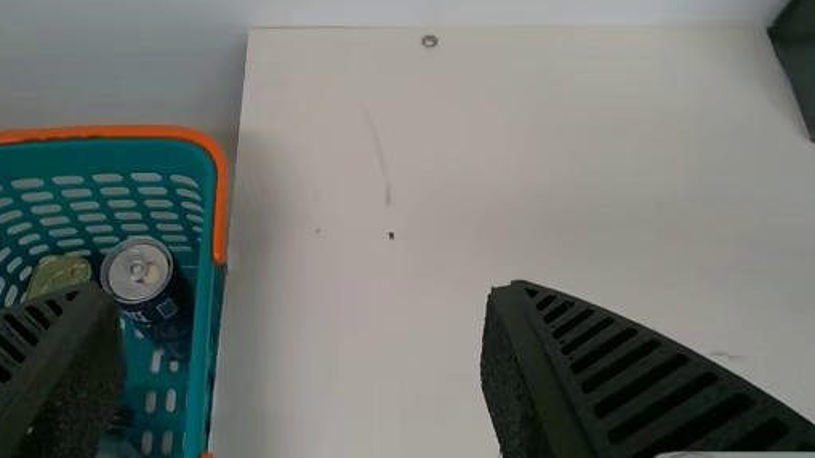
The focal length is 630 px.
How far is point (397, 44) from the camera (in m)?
0.582
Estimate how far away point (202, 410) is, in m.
0.377
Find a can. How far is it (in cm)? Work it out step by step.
Location: (143, 276)
Edges: (130, 319), (184, 276)
Apparent span = sqrt((184 - 130)^2 + (319 - 276)^2) = 69 px
Actual span: about 5.1 cm
Distance from the camera = focal length * actual span / apparent span = 630 * 5.1 / 69 = 46.6 cm
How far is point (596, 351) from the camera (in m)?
0.096
